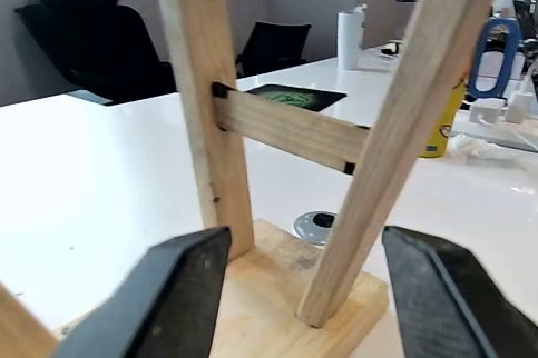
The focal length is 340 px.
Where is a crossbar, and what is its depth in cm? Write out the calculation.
Location: (286, 126)
Endpoints: (276, 148), (292, 104)
Apparent size = √((292 − 276)² + (148 − 104)²) = 47 px
Physical size ≈ 2.4 cm
Distance from the camera = focal length × physical size / apparent size = 340 × 2.4 / 47 = 17.4 cm
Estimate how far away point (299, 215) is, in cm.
36.0
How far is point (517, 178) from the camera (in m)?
0.448
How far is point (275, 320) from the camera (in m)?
0.206
